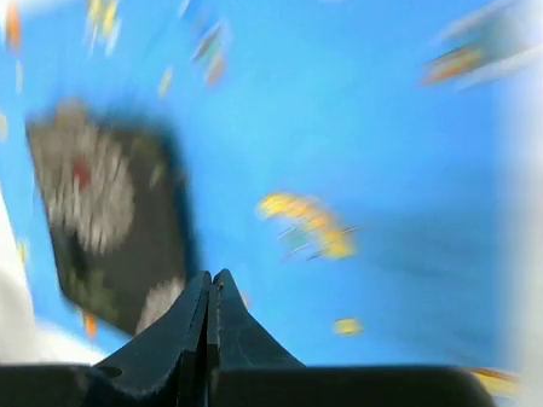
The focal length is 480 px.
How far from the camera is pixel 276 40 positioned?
0.26 metres

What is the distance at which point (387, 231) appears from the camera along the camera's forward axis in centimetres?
25.0

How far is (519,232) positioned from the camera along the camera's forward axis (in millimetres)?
213

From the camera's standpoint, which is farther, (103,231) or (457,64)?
(103,231)

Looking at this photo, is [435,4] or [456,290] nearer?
[435,4]

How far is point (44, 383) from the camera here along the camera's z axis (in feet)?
0.10

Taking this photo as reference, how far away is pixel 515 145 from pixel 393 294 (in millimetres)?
97

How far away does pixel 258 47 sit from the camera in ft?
0.86

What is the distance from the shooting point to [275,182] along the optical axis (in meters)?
0.28

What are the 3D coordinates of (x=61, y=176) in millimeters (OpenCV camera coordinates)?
(-192, -24, 421)

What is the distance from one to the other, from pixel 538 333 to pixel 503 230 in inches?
1.99

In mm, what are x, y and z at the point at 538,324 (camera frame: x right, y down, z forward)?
(119, 54, 220)

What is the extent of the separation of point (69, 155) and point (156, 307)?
0.499 feet

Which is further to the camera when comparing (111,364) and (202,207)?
(202,207)

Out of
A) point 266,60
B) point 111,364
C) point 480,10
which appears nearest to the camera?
point 111,364

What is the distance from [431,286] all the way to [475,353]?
0.04m

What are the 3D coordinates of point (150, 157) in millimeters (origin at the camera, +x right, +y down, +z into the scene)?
(-87, -33, 338)

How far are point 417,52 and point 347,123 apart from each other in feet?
0.15

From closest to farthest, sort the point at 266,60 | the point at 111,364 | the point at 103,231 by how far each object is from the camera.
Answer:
1. the point at 111,364
2. the point at 266,60
3. the point at 103,231

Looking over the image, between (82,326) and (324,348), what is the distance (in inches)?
13.12

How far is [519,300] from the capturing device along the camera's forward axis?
0.729 ft

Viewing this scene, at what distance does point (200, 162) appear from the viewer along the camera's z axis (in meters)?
0.32

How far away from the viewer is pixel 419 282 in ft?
0.81
